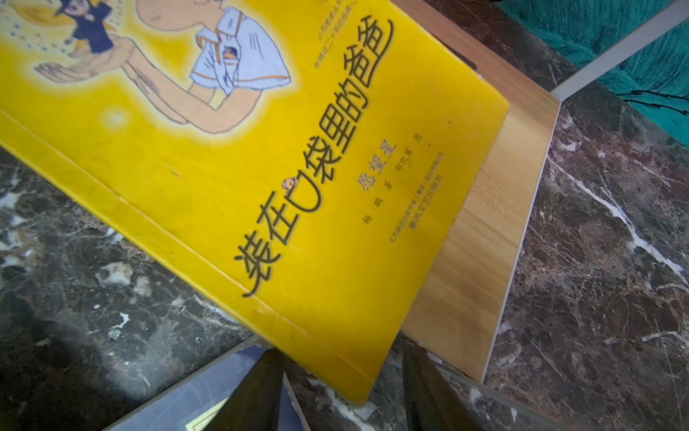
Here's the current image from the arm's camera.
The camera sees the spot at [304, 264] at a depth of 89 millimeters.
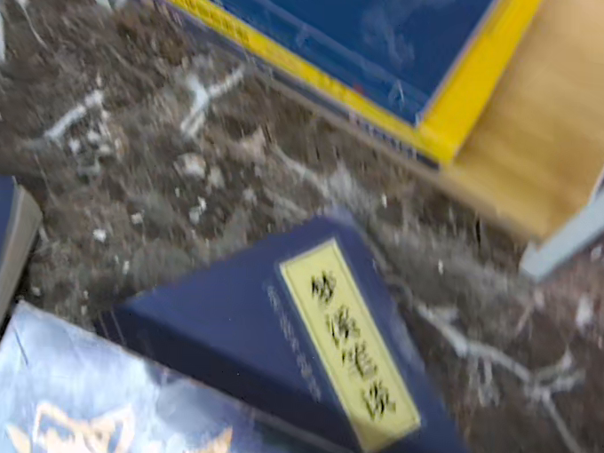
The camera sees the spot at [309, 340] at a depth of 279 millimeters.
